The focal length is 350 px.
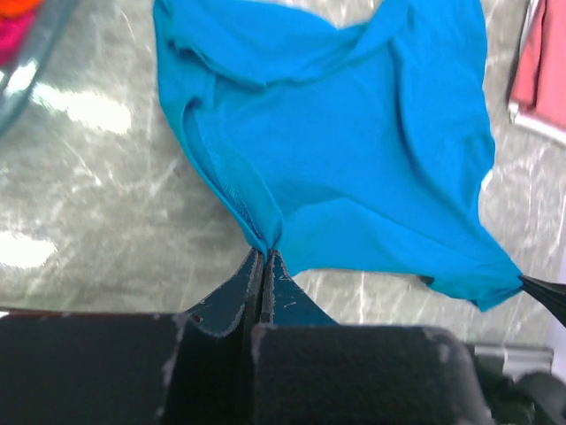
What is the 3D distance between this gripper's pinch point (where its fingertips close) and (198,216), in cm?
21.7

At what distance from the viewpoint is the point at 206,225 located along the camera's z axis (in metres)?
0.356

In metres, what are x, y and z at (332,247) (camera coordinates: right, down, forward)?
(0.055, 0.036, 0.382)

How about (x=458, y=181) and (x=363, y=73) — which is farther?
(x=458, y=181)

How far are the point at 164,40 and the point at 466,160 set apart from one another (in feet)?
1.455

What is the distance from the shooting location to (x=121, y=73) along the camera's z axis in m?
0.308

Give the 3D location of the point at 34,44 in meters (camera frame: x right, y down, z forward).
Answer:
(-0.200, -0.137, 0.277)

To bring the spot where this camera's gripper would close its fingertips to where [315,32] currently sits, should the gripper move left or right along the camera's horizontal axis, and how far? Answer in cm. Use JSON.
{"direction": "right", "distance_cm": 4.3}

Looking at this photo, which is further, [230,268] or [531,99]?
[531,99]

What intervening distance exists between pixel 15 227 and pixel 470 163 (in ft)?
1.844

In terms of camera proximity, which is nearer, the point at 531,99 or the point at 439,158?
the point at 439,158

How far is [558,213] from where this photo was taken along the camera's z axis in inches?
26.56

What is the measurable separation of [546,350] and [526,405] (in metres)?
0.334

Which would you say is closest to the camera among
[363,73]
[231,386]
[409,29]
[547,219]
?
[231,386]

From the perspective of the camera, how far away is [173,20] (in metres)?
0.313

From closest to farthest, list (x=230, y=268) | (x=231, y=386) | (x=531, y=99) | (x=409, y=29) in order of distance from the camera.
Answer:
(x=231, y=386)
(x=230, y=268)
(x=409, y=29)
(x=531, y=99)

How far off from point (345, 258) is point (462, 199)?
0.238 meters

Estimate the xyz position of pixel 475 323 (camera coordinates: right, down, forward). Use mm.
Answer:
(328, 184, 580)

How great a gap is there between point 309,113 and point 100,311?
295 millimetres

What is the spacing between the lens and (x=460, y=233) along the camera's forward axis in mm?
491

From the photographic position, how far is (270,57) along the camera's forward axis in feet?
1.181

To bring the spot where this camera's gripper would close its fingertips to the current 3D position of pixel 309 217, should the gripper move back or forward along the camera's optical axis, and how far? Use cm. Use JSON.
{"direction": "forward", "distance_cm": 21.1}

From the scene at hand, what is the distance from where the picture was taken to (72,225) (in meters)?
0.301

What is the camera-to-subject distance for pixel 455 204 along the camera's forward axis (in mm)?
480

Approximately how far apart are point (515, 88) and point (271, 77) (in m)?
0.431

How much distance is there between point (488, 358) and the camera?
59.0cm

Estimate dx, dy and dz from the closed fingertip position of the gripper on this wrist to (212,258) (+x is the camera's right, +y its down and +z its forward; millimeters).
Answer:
(-66, 28, 212)
